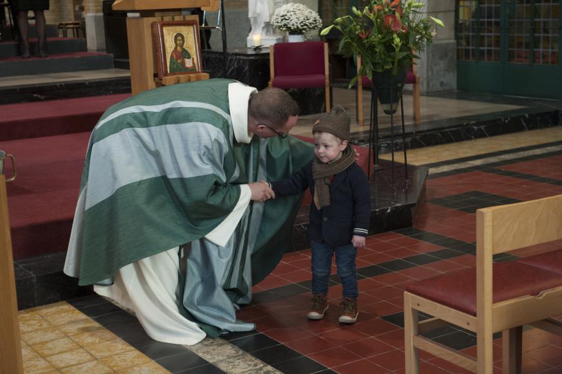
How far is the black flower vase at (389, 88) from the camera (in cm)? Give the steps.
Edges: (389, 69), (389, 114)
Physical size ≈ 33.9 cm
Size in pixels = 114 - 69 = 45 px
Focal length ≈ 850 px
Depth = focal length × physical size / size in pixels = 850 × 33.9 / 45 = 640.3 cm
